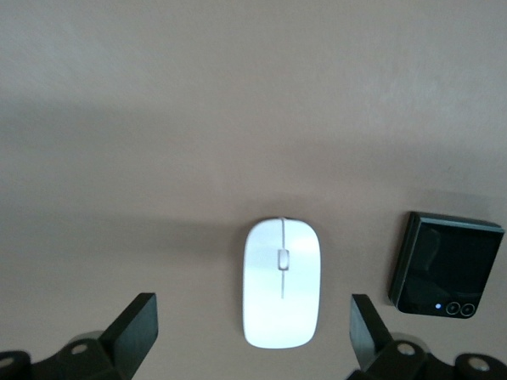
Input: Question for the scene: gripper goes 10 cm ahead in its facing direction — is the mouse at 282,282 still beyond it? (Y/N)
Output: N.
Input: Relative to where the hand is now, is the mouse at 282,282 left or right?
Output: From what I can see, right.
